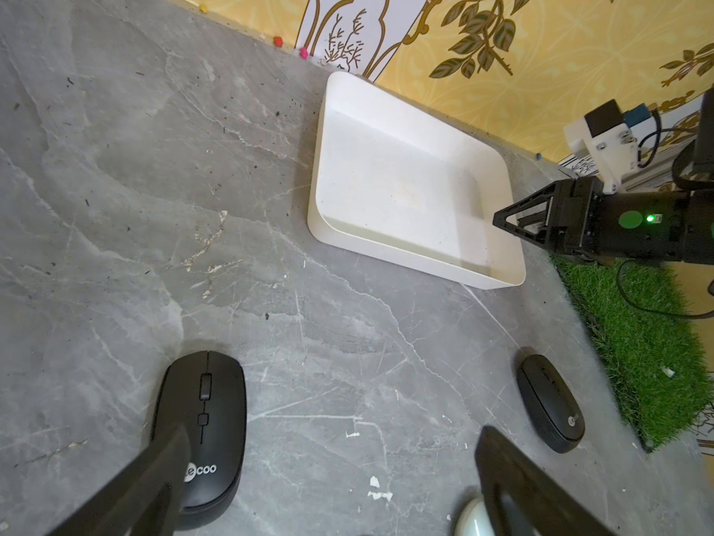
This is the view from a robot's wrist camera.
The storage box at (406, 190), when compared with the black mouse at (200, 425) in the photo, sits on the right.
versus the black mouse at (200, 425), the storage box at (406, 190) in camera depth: farther
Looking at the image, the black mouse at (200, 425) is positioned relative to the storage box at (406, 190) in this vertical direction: down.
